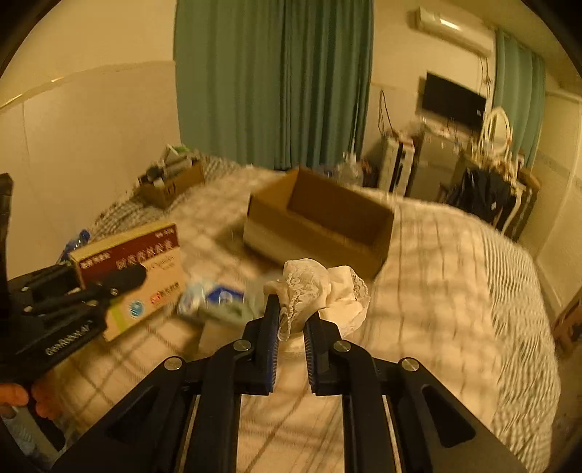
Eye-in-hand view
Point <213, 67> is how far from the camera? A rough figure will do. Approximately 98 centimetres
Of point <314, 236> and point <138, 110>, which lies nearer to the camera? Point <314, 236>
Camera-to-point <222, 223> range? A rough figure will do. Approximately 42 centimetres
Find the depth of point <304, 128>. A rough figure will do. Approximately 227 centimetres
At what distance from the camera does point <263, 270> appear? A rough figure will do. Approximately 36 centimetres
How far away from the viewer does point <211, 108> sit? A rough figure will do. Approximately 113 centimetres
